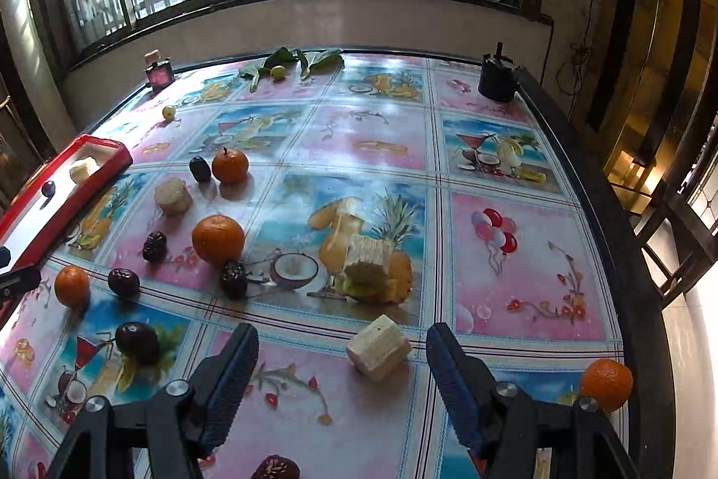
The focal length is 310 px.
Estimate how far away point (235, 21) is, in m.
0.941
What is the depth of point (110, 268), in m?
0.210
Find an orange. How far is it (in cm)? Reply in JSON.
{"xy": [219, 237], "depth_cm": 18.5}
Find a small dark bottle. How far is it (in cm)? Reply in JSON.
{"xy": [158, 74], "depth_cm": 46.4}
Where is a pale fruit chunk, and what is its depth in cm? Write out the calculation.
Pixel: (378, 348)
Opposite edges: (357, 366), (400, 331)
Apparent span = sqrt((400 - 357)^2 + (366 - 331)^2) = 55 px
Real span: about 2.7 cm
Depth = focal length * real span / apparent span = 310 * 2.7 / 55 = 15.2 cm
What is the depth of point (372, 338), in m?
0.143
